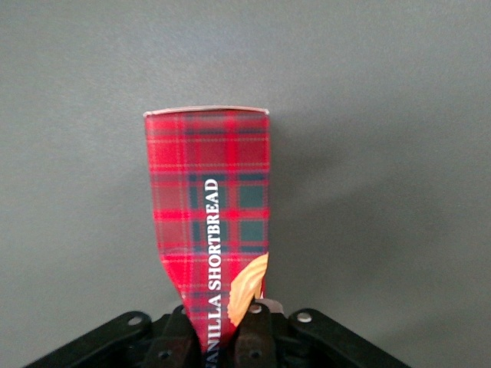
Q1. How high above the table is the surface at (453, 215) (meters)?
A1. 0.000

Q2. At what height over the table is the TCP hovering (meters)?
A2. 0.054

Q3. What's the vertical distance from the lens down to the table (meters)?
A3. 0.203

